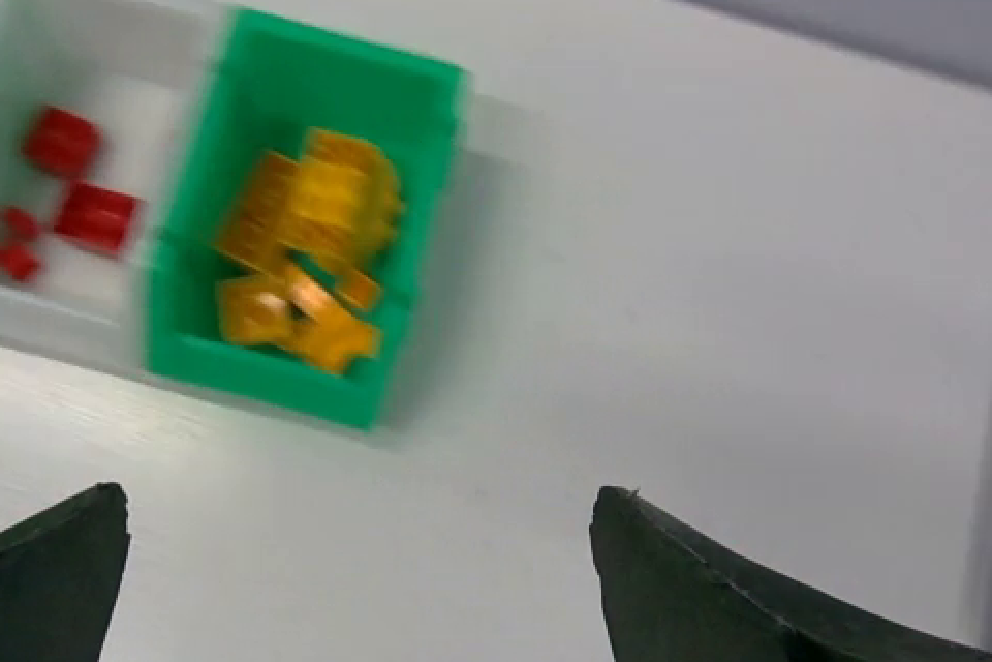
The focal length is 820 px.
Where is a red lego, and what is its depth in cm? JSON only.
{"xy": [63, 143], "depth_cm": 44.1}
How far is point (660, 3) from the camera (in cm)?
49.4
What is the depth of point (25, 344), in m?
0.443
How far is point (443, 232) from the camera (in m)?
0.463
